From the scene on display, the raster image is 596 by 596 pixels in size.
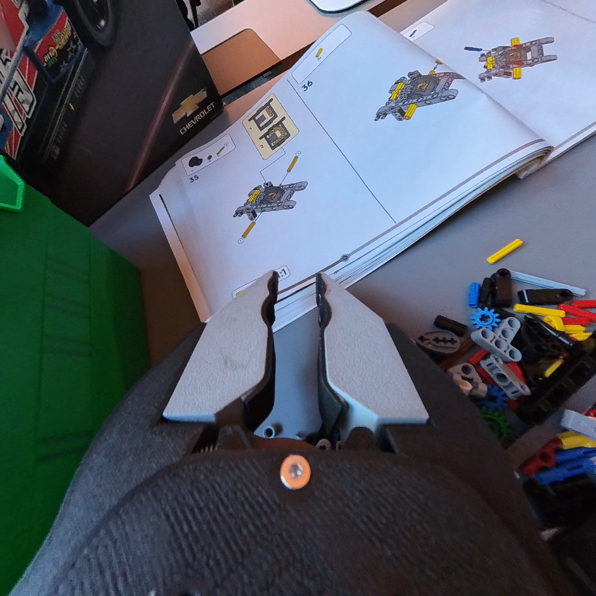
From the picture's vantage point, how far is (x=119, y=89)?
20.3cm

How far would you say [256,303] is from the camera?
10.4 centimetres

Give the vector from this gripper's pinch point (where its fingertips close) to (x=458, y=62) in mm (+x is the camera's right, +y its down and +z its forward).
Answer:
(139, -188, 63)

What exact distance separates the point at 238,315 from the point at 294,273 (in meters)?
0.094

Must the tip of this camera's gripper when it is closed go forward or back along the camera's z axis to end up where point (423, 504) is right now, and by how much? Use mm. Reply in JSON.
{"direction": "back", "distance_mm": 107}

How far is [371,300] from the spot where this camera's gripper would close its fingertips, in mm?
56

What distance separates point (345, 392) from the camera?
0.069m

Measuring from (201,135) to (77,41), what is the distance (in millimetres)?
102

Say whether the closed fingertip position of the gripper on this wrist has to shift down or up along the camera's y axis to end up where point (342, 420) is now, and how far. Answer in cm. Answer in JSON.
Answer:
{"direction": "down", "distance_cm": 5.0}

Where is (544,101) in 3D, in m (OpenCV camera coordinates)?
(0.183, -0.146, 0.186)

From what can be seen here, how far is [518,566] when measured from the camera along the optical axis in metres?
0.040

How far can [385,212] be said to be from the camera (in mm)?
176

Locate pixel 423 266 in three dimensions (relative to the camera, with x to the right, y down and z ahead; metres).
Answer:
(0.086, -0.021, 0.170)

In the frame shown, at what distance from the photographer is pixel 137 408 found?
6.5 centimetres

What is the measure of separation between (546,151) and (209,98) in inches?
11.15

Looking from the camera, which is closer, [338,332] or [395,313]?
[338,332]

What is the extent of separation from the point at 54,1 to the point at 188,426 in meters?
0.271

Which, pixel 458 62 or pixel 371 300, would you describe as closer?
pixel 371 300

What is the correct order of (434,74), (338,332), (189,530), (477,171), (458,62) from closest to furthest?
(189,530)
(338,332)
(477,171)
(434,74)
(458,62)

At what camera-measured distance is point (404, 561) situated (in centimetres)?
4.0

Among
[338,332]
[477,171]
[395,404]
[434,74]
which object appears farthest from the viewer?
[434,74]

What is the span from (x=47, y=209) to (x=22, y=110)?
0.341 ft

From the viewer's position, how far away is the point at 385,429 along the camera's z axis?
6.2 cm

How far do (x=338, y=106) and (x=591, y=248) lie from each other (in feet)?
0.655

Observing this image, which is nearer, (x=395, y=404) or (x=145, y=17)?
(x=395, y=404)

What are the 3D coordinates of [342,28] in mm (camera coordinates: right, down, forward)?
(37, -228, 212)

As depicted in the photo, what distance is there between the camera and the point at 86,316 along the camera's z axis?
0.471ft
